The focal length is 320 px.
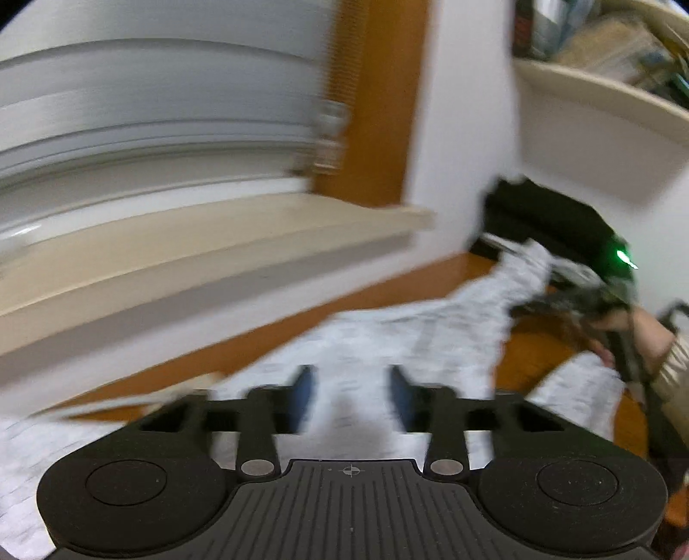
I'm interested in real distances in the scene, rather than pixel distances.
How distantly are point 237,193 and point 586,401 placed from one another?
46.9cm

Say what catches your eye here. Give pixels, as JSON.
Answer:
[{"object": "beige window sill", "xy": [193, 253]}, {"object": "shelf", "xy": [603, 100]}]

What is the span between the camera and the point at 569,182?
74.2 cm

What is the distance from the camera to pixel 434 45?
0.371 metres

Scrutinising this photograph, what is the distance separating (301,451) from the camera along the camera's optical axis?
0.202 metres

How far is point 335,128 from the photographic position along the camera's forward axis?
1.170ft

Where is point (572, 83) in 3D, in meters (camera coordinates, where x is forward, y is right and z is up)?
(0.501, 0.514, 0.492)

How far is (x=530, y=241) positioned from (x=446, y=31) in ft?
1.479

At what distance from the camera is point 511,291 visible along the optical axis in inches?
17.65

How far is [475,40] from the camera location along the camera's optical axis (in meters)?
0.433

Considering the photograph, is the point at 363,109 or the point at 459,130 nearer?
the point at 363,109

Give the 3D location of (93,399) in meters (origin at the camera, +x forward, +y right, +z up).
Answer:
(0.202, -0.225, -0.092)

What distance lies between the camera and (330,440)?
21.3 cm

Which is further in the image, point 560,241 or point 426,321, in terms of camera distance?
point 560,241

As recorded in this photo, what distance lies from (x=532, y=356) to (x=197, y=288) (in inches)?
15.26

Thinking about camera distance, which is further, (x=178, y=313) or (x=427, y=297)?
(x=427, y=297)

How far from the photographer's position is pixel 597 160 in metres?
0.660

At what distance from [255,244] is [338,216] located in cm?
12.2
